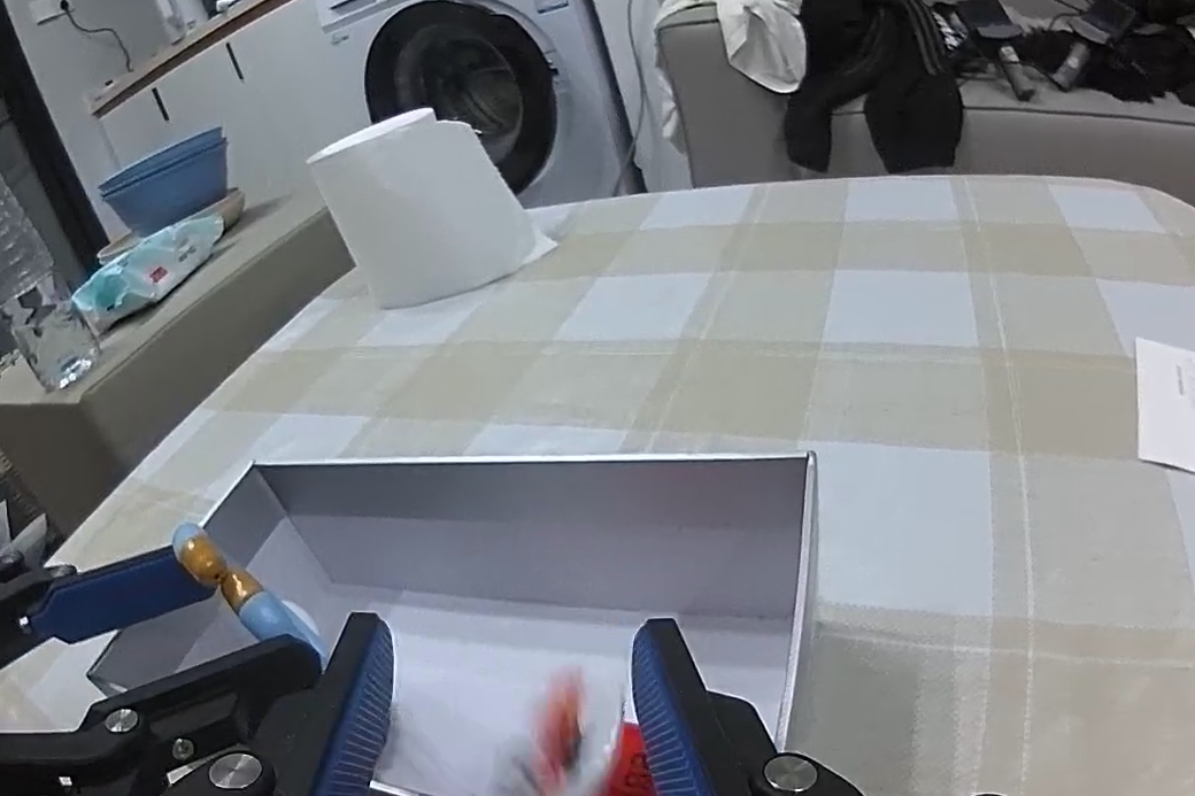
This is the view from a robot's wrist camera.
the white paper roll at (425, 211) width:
117 mm
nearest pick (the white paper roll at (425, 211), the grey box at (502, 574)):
the grey box
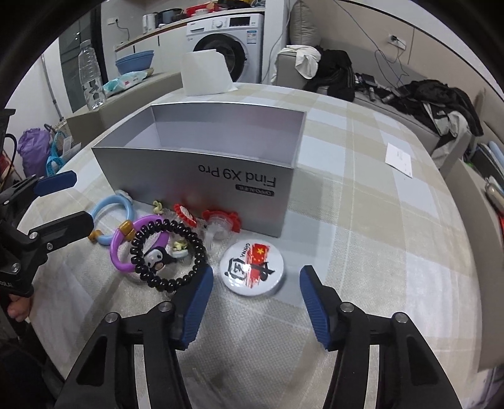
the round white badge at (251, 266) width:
42 mm
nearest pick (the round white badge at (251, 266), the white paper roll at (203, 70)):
the round white badge
